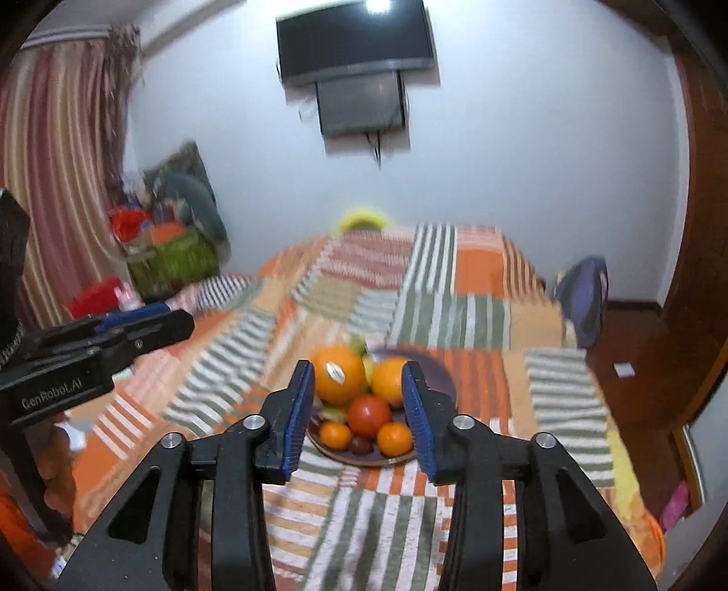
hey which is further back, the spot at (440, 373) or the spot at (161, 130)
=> That would be the spot at (161, 130).
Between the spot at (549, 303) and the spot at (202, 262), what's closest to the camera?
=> It looks like the spot at (549, 303) is nearer.
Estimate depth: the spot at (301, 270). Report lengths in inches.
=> Maybe 22.8 inches.
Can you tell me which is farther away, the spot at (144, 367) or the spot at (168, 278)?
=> The spot at (168, 278), I'd say.
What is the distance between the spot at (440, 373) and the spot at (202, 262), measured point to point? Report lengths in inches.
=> I get 62.2 inches.
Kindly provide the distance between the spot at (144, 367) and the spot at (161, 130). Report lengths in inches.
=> Looks like 69.7 inches.
